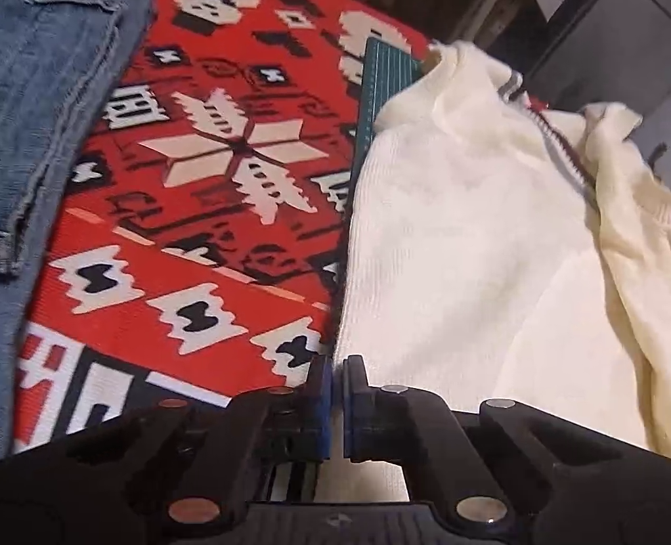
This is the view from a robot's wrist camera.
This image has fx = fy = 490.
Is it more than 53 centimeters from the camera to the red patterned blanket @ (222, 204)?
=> Nope.
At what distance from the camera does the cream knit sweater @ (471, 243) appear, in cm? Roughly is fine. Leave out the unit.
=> 25
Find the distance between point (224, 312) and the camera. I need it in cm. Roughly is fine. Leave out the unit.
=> 20
